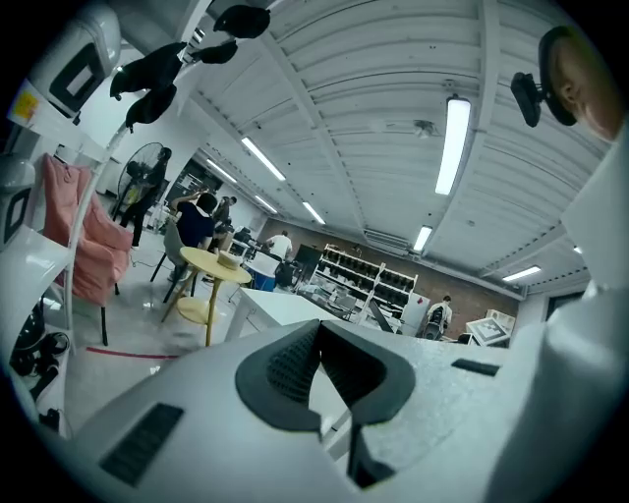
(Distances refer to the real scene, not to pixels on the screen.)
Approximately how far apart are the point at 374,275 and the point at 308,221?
3.151 metres

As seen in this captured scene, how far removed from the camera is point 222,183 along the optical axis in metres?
4.903

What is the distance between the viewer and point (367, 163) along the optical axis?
215.7 centimetres

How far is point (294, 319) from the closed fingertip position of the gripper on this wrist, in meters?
0.612

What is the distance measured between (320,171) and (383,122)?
189.1 cm

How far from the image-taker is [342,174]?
2.549 metres

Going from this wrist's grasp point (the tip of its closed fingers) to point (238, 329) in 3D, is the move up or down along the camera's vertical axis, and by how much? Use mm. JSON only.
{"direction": "down", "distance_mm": 373}

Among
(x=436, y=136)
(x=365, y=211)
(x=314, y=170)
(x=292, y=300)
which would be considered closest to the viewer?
(x=292, y=300)

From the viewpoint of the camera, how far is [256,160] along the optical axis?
345.9 centimetres

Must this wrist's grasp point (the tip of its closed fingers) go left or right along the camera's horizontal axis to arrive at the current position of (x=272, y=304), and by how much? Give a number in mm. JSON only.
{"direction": "left", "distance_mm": 234}

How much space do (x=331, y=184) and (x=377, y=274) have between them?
2.730 m

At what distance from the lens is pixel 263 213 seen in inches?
229.73

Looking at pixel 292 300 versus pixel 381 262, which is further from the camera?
pixel 381 262

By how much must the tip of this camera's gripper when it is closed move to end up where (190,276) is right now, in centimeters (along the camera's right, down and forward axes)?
(-100.5, 15.8, 84.2)

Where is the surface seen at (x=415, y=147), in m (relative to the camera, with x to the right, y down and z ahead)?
(1.250, -1.300, 1.463)

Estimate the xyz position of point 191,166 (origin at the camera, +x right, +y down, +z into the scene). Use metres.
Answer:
(-4.525, -3.007, 3.973)

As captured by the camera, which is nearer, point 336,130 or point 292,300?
point 292,300

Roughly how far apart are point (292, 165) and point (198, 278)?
2.929 meters

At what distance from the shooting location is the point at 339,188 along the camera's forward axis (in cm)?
322.2

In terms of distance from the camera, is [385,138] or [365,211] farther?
[365,211]

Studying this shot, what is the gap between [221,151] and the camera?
357.3 centimetres

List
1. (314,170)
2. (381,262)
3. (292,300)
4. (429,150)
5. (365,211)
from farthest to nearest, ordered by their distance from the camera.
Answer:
(381,262) > (365,211) > (314,170) > (429,150) > (292,300)

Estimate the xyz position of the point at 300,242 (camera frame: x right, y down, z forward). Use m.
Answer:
(-0.662, -0.304, 5.872)

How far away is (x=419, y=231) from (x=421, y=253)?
3.384 feet

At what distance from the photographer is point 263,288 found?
2.322m

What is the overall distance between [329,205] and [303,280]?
2.773m

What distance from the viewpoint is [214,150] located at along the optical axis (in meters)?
3.629
